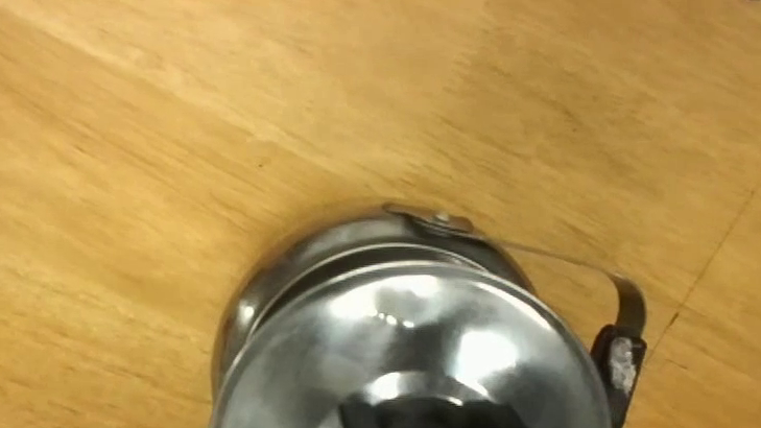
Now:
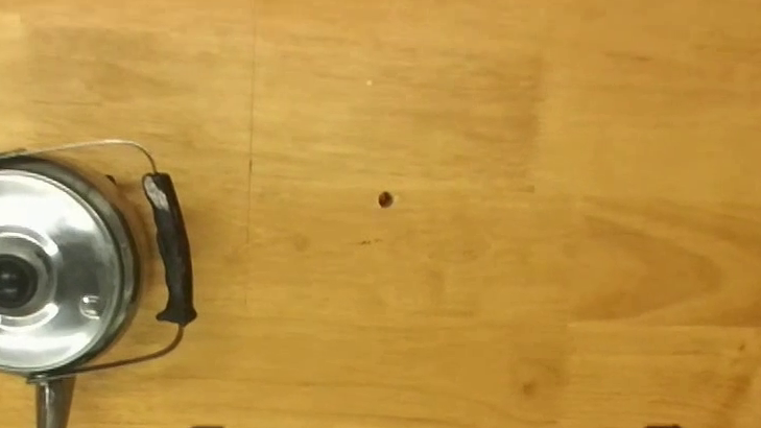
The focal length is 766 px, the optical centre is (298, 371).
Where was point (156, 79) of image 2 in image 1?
[617, 159]
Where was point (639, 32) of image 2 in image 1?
out of view
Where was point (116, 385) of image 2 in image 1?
out of view
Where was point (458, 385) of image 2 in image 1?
out of view
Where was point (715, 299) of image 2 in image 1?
out of view
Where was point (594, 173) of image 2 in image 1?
out of view
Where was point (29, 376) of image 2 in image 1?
out of view
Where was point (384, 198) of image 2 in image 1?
out of view
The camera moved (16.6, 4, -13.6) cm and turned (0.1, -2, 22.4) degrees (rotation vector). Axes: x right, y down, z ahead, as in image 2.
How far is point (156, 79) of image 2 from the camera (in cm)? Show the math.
Match in image 1: (617, 159)
Lens distortion: small
Corrected for the turn = (617, 159) rotated by (-0.1, 2, -22.4) degrees = (541, 46)
Disparity in x = 541 - 156 = 385 px
Pixels from centre = 541 - 298 = 243 px
Depth = (focal length × move right - pixels from centre × move ahead) / disparity = (766 × 16.6 - 243 × (-13.6)) / 385 = (12715.6 - (-3304.8)) / 385 = 16020.4 / 385 = 41.6 cm
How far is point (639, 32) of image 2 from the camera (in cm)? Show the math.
Match in image 1: out of view, so can't triangulate
Depth ≈ 43.4 cm
